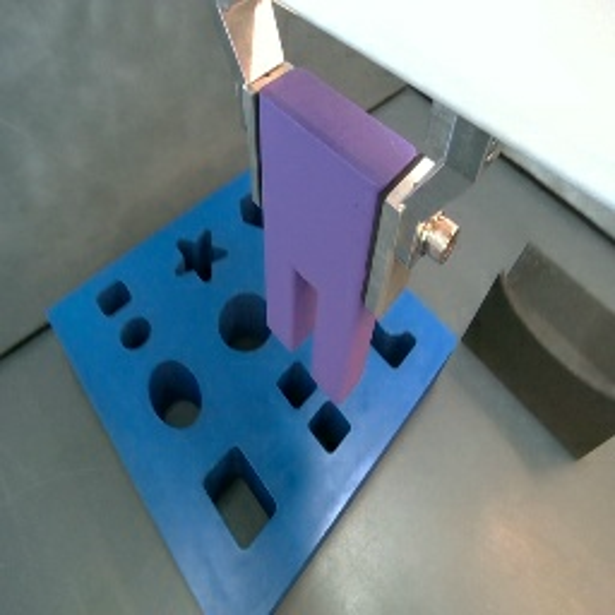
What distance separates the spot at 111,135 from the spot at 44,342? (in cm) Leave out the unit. 15.1
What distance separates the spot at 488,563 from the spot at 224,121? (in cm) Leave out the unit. 38.6
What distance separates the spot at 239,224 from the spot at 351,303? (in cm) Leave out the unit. 21.5
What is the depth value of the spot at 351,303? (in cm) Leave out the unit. 14.3
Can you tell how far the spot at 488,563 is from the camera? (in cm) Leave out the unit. 27.1
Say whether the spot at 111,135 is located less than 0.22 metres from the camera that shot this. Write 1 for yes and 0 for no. 0
